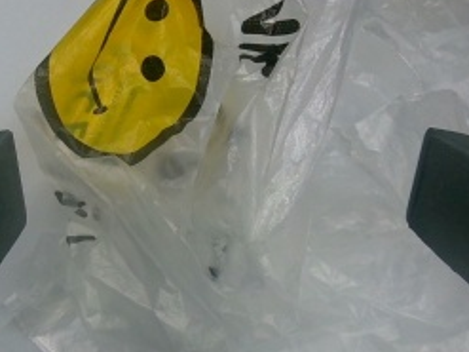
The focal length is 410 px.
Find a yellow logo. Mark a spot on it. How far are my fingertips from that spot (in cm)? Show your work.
Where the fingertips would meet: at (224, 165), depth ≈ 11.2 cm
Yellow logo: at (124, 71), depth ≈ 19.4 cm
Forward = object depth − fingertip depth = 19.4 − 11.2 = 8.2 cm
Right of the fingertips ≈ -4.0 cm
Down from the fingertips ≈ -4.3 cm
Total distance = √(forward² + right² + down²) = √(8.2² + (-4.0)² + (-4.3)²) = 10.1 cm
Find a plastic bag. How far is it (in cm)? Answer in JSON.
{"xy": [234, 267], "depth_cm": 15.2}
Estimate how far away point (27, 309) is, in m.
0.168
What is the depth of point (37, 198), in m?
0.204
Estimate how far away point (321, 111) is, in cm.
16.6
